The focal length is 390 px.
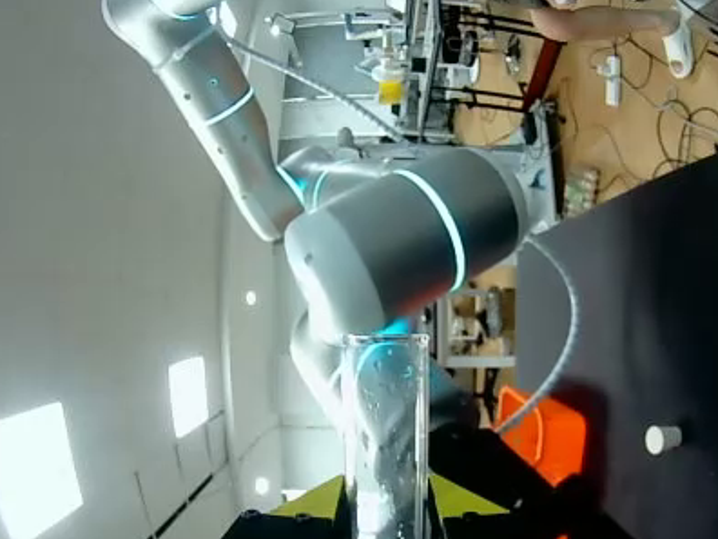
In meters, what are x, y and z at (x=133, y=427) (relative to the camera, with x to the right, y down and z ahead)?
(-1.545, 0.980, 2.109)

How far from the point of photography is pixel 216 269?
3.77 metres

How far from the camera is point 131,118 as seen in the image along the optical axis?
218.8 cm

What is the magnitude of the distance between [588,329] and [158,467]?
2.94 metres

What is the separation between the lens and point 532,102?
7.030ft

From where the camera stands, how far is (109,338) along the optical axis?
2.02m

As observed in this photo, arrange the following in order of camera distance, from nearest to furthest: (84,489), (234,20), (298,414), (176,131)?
(84,489) < (176,131) < (234,20) < (298,414)

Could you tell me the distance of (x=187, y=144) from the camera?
3.06 m

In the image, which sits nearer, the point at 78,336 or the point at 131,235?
the point at 78,336

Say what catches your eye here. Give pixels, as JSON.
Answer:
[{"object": "tube", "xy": [383, 407]}]

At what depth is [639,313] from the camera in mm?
284

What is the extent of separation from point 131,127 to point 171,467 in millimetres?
2530

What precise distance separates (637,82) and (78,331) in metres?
2.93

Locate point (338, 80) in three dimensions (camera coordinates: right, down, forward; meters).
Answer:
(-0.374, -3.098, 5.754)

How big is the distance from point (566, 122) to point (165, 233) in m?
2.85

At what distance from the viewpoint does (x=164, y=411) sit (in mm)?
2536

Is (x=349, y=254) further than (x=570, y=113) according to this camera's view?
No

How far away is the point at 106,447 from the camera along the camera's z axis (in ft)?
5.84
